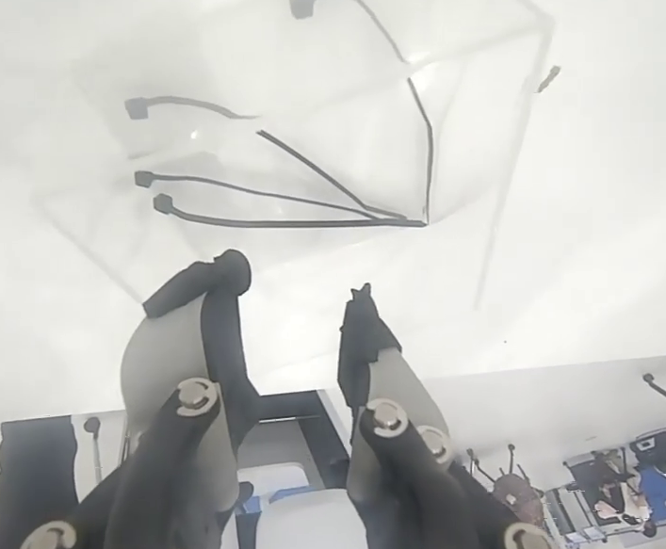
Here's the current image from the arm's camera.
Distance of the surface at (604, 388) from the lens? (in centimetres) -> roughly 310.7 cm
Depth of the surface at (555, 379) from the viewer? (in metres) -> roughly 2.673 m
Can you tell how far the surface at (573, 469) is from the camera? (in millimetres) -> roughly 5087 mm
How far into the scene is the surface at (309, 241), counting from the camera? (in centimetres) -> roughly 16.4 cm
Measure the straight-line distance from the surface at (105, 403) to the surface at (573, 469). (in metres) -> roughly 6.148 m
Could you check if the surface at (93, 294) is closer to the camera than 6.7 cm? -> no
